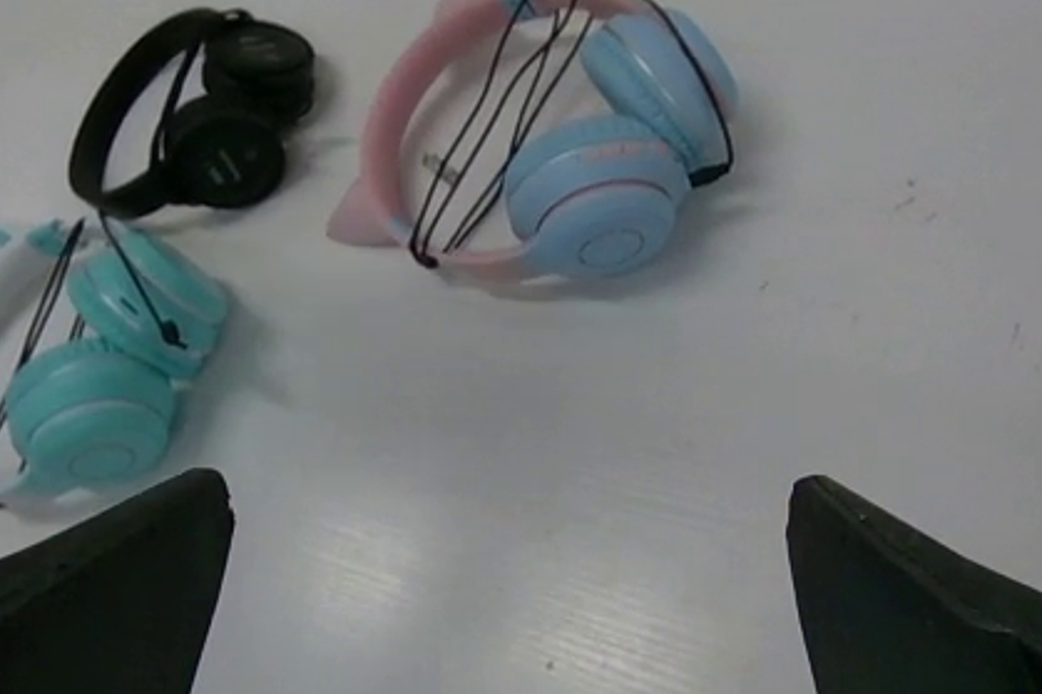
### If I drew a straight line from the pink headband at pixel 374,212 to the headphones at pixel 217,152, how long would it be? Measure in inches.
3.9

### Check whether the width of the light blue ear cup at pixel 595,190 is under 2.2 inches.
nope

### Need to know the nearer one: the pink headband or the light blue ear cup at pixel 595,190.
light blue ear cup

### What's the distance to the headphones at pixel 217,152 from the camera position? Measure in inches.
22.1

